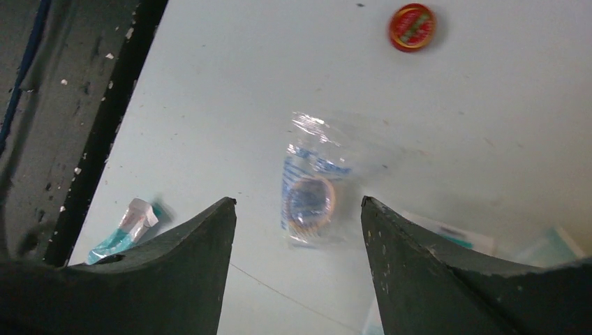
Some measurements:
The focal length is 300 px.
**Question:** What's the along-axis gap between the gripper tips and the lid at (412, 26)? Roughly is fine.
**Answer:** 9 centimetres forward.

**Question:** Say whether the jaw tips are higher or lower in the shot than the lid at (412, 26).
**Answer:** The jaw tips are lower in the shot.

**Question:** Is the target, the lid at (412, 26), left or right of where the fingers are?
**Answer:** Right, that's it.

